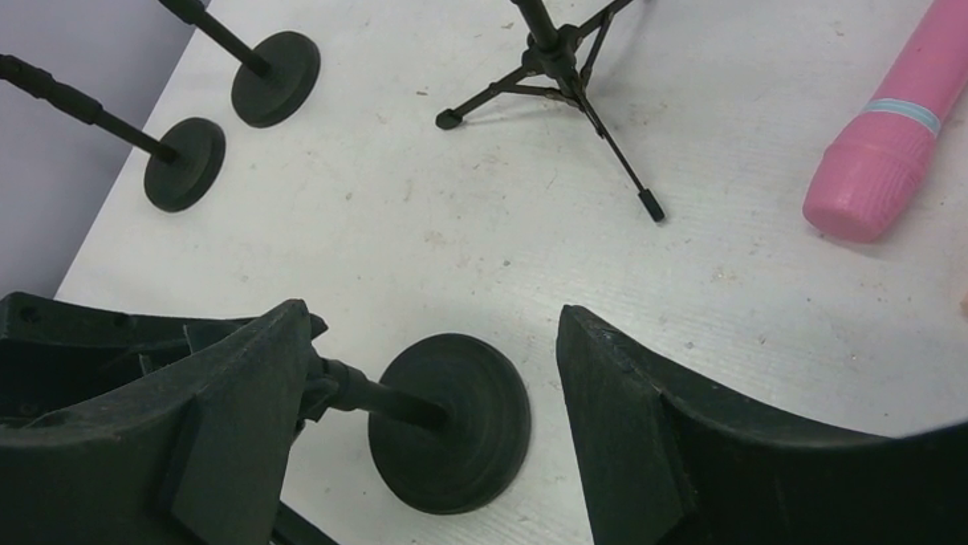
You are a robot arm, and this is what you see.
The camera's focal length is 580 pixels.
The lateral offset of the glossy pink plastic microphone at pixel (875, 163) from the gripper fingertips is 22.0cm right.
